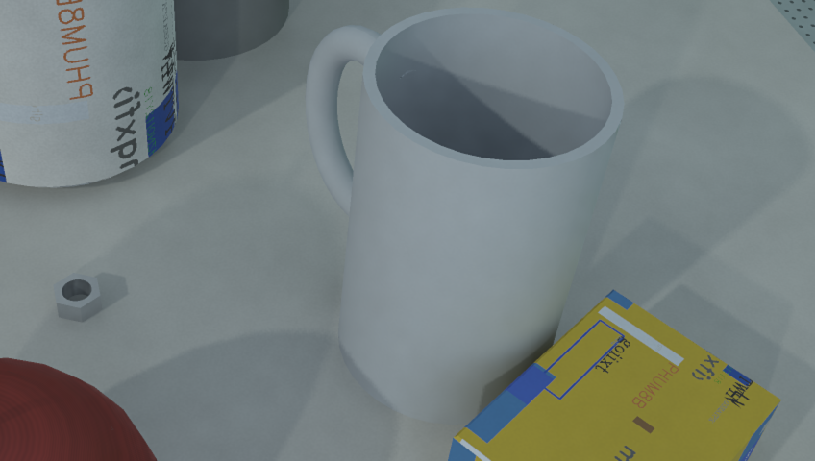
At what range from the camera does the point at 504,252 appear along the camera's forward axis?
276 mm

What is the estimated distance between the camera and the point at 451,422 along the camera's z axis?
324 mm

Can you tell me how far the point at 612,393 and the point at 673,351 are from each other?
25 millimetres

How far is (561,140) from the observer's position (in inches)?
12.35

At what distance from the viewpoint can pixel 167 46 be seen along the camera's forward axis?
14.55 inches

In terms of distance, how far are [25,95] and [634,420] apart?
8.01 inches

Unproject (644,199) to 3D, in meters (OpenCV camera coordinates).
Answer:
(0.085, -0.011, 0.405)

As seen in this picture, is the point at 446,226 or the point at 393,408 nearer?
the point at 446,226

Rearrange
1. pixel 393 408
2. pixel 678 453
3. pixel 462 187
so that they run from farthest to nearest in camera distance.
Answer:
1. pixel 393 408
2. pixel 678 453
3. pixel 462 187

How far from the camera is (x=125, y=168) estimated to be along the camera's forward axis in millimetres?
377

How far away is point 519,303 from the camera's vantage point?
11.49 inches

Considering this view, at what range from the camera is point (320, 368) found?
335 millimetres

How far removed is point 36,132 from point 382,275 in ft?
0.430

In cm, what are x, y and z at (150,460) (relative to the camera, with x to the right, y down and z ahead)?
(-5.7, 5.1, 24.8)

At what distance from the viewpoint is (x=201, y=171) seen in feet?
1.281

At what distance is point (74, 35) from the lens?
0.332m

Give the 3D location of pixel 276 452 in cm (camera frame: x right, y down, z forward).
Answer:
(-3.6, 6.2, 31.2)

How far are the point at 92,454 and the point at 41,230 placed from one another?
151mm

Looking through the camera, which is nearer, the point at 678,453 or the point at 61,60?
the point at 678,453

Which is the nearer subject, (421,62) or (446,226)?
(446,226)

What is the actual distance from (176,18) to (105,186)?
7.8 cm

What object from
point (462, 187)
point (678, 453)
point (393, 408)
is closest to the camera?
point (462, 187)

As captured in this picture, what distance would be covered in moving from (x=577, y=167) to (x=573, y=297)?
0.361 feet
